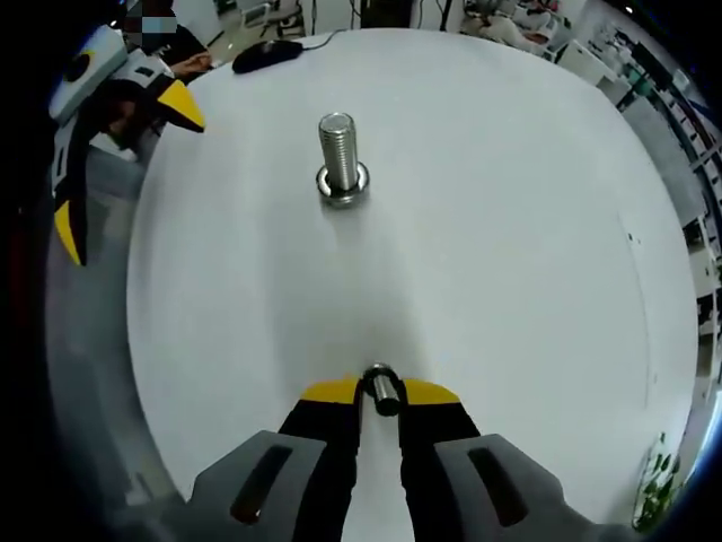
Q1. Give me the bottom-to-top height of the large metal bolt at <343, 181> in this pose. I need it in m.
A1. 0.066

